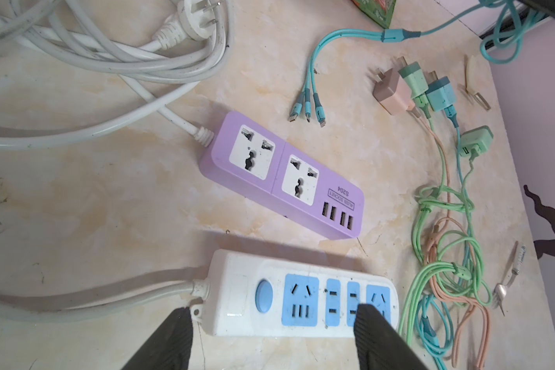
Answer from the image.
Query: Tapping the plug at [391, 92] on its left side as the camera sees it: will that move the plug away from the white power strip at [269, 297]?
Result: Yes.
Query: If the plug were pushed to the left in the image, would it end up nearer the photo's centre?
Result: Yes.
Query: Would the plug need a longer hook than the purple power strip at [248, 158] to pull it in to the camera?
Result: Yes.
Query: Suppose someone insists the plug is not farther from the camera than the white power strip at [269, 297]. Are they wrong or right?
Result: Wrong.
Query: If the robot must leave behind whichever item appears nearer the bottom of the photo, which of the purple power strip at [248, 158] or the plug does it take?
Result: The plug.
